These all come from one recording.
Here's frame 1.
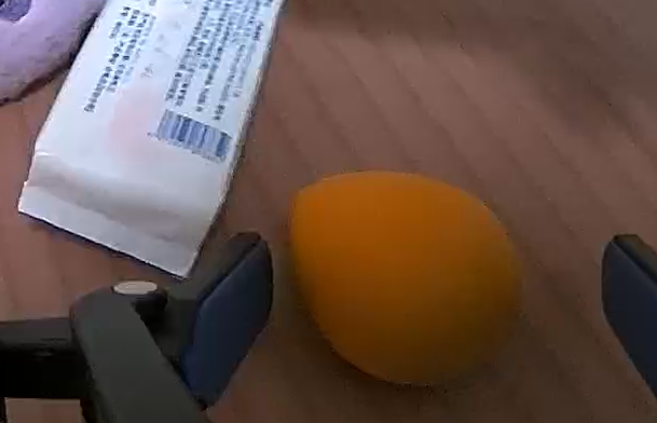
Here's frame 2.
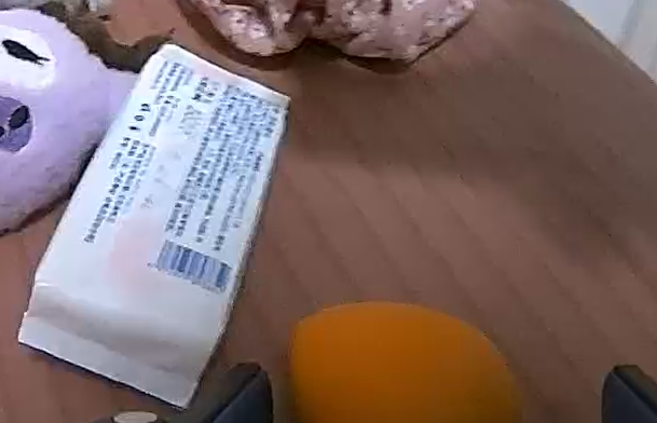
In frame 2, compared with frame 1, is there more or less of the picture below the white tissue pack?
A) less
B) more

A) less

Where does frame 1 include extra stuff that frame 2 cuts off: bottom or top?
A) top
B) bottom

B) bottom

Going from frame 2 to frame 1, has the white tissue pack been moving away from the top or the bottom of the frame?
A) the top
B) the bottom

B) the bottom

